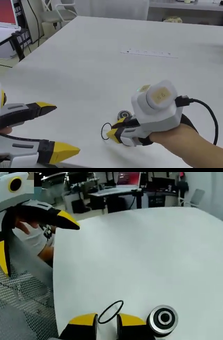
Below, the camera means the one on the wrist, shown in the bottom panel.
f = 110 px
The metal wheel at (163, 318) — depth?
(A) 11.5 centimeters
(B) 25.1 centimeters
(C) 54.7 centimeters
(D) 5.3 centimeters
A
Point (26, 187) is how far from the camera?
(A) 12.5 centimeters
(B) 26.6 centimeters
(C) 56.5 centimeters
A
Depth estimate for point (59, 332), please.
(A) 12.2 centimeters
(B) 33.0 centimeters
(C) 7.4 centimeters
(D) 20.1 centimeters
A
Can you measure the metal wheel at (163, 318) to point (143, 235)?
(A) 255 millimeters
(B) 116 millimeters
A
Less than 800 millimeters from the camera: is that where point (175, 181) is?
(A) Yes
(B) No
B
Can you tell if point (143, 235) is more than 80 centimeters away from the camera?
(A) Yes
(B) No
B
